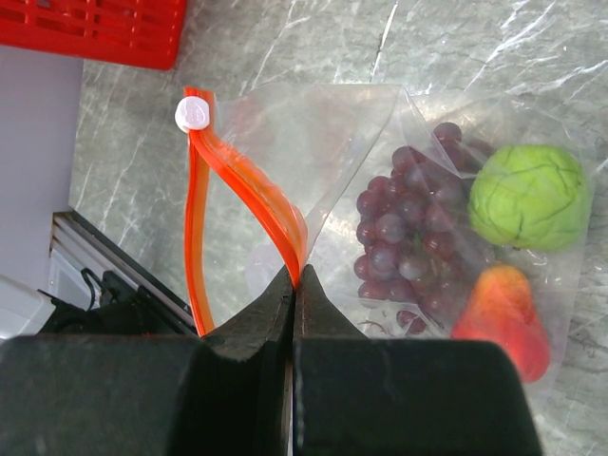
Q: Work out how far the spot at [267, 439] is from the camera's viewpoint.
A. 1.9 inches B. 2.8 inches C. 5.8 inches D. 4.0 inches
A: B.
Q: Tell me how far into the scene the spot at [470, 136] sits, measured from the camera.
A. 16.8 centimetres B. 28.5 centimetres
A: B.
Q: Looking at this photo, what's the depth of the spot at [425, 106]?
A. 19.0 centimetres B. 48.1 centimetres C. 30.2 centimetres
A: C.
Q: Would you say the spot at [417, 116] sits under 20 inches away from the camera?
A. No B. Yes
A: B.
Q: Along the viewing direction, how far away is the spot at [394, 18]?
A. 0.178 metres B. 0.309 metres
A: B.
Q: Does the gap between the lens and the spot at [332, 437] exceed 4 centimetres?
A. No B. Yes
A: A.
